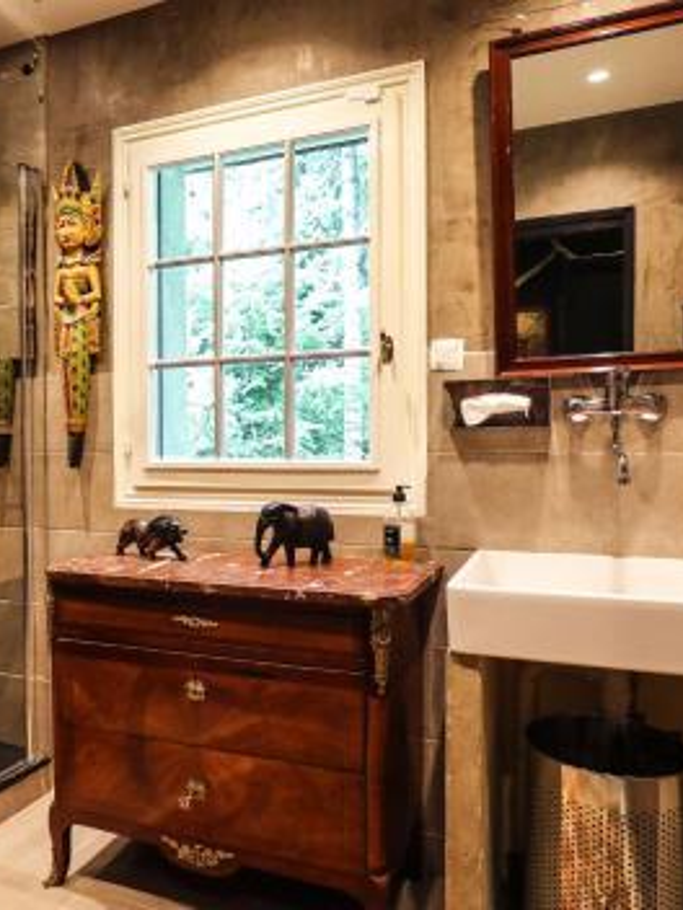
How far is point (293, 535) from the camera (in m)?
1.84
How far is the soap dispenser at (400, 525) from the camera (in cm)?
192.8
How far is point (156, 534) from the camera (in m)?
1.97
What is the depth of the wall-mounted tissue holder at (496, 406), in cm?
184.9
